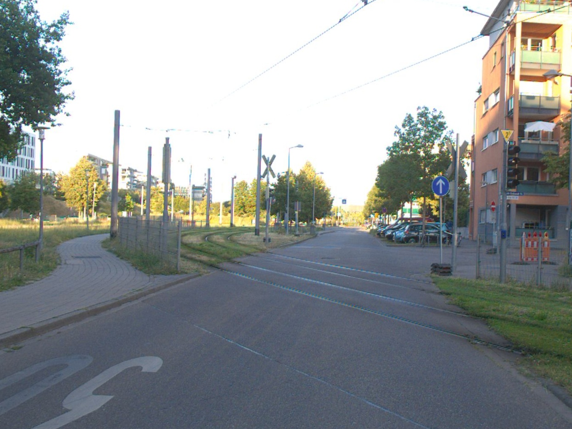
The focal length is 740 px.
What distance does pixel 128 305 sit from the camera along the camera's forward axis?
1290cm

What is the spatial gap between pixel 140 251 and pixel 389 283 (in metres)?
8.21

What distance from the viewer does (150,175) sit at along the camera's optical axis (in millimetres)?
57642

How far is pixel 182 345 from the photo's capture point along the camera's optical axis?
357 inches

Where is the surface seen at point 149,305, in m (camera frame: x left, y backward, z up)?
(2.37, -12.94, -1.52)

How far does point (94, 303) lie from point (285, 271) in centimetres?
1006

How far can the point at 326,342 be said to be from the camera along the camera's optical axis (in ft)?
30.9

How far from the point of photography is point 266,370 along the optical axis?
757cm

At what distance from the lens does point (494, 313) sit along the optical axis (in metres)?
12.3

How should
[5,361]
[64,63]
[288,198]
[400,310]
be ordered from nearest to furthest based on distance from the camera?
1. [5,361]
2. [400,310]
3. [64,63]
4. [288,198]

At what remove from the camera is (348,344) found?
9.16m

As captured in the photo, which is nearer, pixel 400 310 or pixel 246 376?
pixel 246 376

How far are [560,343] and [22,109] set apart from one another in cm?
2555

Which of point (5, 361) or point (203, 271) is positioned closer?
point (5, 361)

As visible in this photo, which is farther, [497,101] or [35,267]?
[497,101]

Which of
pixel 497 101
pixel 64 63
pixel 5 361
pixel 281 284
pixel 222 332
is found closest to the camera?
pixel 5 361

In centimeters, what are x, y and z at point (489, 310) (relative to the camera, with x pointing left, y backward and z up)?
(-347, -1248, -157)

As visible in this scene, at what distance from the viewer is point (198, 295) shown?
1446cm

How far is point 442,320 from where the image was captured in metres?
11.6

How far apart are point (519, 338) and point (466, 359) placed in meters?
1.74

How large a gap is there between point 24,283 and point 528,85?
141 feet

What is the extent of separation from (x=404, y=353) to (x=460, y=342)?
1255mm

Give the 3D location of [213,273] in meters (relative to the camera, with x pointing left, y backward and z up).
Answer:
(1.94, -19.93, -1.52)
